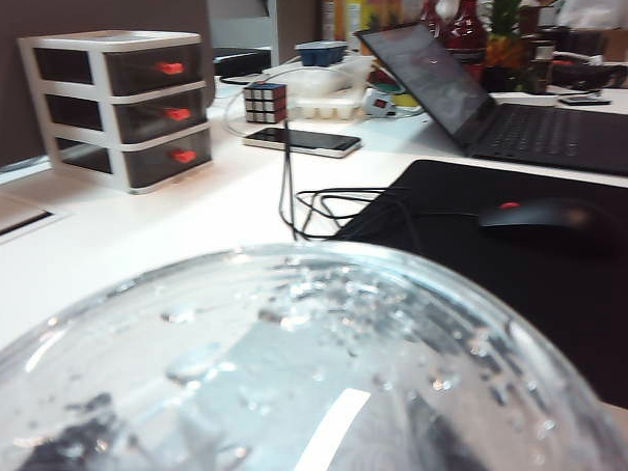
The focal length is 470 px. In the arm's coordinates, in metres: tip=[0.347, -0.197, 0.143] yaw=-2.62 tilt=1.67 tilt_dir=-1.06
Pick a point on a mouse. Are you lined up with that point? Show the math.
Mouse: pixel (551, 220)
Spot straight below the gripper: below the image
Gap right in the image ≈ 0.200 m
Gap up in the image ≈ 0.281 m
Image right, in the arm's axes = (cos(yaw), sin(yaw)) = (cos(-2.62), sin(-2.62)) = (-0.867, -0.498)
Image up, in the arm's axes = (-sin(yaw), cos(yaw)) = (0.498, -0.867)
Move = gap right * image right + gap up * image up = 0.200 * (-0.867, -0.498) + 0.281 * (0.498, -0.867) = (-0.033, -0.343) m
New position = tip + move = (0.347, -0.197) + (-0.033, -0.343) = (0.314, -0.540) m
Length of the move = sqrt((-0.033)^2 + (-0.343)^2) = 0.345 m
Lined up (within 0.02 m)? 0.345 >= 0.02, so no
